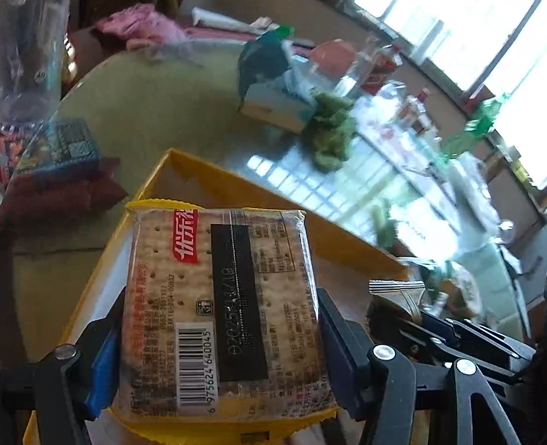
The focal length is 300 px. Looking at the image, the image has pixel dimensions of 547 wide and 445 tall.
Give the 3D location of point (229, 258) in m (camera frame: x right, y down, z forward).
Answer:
(-0.015, 0.013, 0.104)

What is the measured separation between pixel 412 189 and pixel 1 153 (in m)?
0.568

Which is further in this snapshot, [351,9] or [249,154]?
[351,9]

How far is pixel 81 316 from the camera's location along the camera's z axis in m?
0.108

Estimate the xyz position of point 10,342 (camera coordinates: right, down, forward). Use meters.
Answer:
(-0.150, 0.075, 0.117)

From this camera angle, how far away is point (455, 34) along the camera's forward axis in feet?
3.939

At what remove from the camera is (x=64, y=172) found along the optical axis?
0.190 m

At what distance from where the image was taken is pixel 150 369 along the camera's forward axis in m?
0.078

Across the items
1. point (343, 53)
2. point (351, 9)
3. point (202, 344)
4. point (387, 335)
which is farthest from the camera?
point (351, 9)

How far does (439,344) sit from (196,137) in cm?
27.0

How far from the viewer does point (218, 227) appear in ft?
0.358

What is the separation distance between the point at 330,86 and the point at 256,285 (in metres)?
0.584

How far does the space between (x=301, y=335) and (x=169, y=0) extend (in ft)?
5.225

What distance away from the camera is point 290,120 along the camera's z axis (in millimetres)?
354

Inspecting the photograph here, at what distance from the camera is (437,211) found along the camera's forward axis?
0.511 meters

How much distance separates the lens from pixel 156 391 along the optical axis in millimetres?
76

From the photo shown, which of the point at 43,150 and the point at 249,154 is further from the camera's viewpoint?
the point at 249,154
